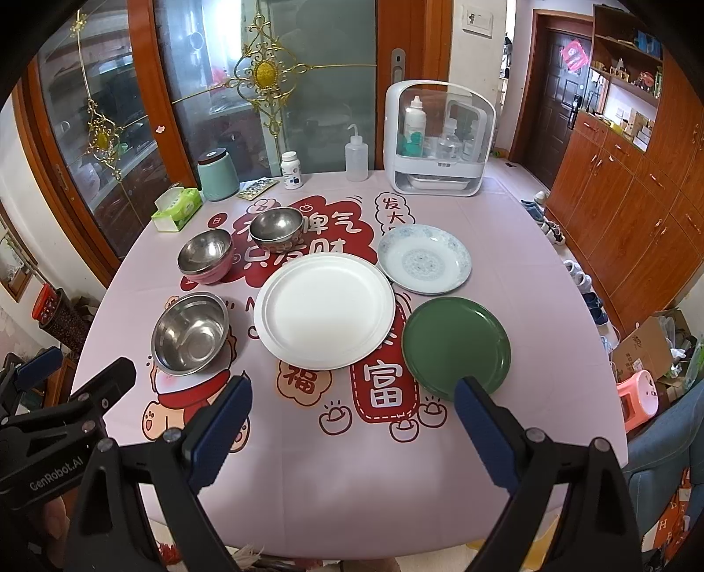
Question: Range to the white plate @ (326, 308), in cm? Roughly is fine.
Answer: 45

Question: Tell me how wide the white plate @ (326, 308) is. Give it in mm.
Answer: 228

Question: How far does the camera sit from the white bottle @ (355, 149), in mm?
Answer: 617

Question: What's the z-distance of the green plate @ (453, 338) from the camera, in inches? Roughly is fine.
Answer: 15

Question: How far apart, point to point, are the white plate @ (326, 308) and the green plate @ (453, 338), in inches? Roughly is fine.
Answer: 8

